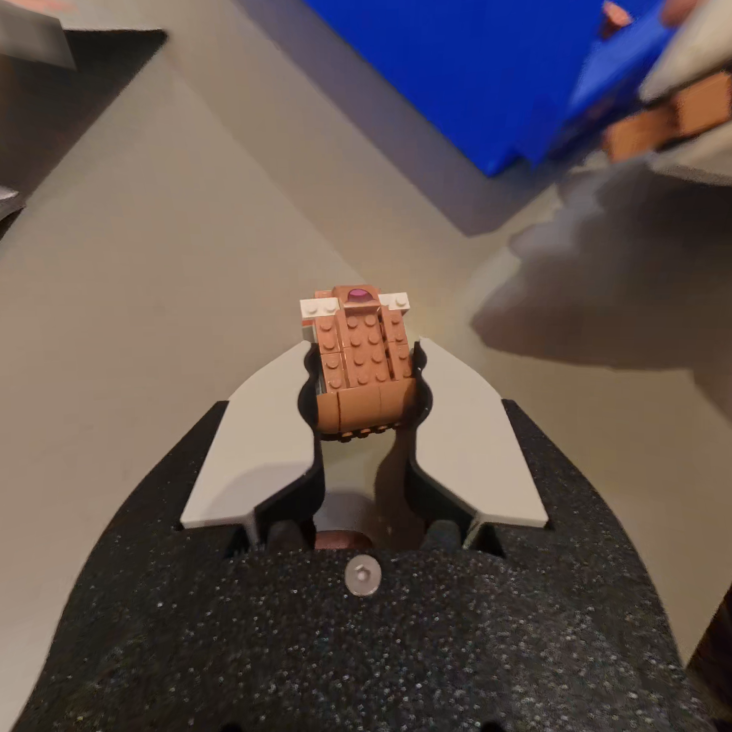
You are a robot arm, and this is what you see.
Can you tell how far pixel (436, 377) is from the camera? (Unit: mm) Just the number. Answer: 102
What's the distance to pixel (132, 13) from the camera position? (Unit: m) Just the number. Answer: 0.186
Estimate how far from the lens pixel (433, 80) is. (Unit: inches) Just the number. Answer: 6.1
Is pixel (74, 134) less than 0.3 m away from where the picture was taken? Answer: Yes.
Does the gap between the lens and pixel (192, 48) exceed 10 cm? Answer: Yes.
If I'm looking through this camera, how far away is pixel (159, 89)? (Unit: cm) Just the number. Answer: 17.7
